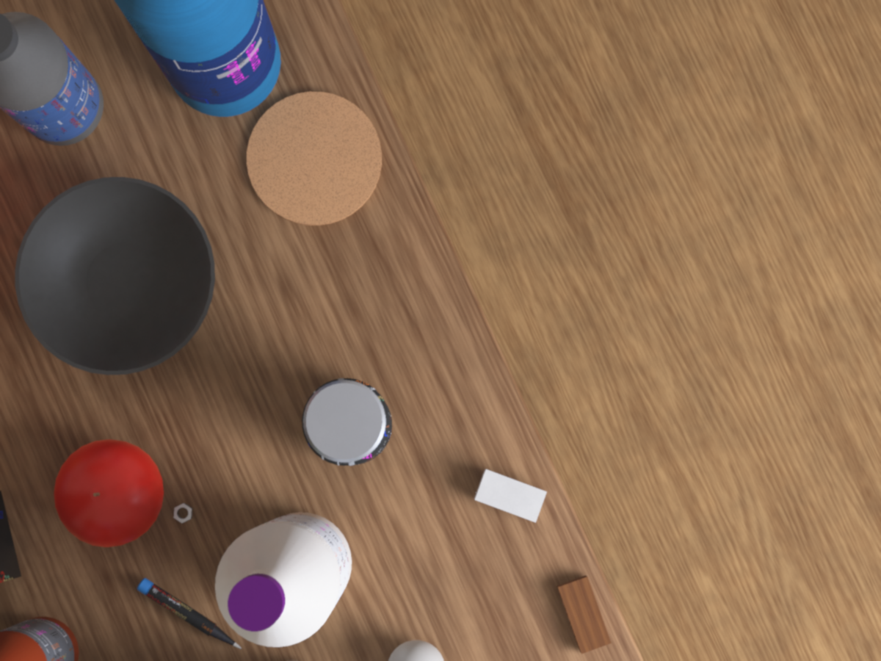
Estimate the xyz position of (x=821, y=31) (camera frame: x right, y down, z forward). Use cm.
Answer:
(48.5, -38.2, 185.7)

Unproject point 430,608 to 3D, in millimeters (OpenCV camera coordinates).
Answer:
(-7, 208, 1090)

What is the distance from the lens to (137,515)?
103.3 centimetres

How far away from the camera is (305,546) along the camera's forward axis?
2.928 ft

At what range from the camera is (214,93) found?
1.05 meters

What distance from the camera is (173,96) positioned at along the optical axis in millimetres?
1121

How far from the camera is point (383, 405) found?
1004mm

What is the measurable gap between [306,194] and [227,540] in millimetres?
269

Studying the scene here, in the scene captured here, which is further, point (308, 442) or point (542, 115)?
point (542, 115)

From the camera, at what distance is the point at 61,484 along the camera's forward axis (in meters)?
1.03

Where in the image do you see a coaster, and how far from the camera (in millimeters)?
[314, 158], 1114 millimeters

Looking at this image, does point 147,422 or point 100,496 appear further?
point 147,422

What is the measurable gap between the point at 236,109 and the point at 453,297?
21.8 cm

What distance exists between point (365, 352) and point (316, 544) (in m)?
0.23

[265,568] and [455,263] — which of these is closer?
[265,568]

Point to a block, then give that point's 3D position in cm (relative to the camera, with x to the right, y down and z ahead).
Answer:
(510,495), at (5.2, 12.2, 107.8)

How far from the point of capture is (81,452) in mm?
1042

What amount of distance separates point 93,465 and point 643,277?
3.133 ft

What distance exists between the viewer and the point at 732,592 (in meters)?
1.79
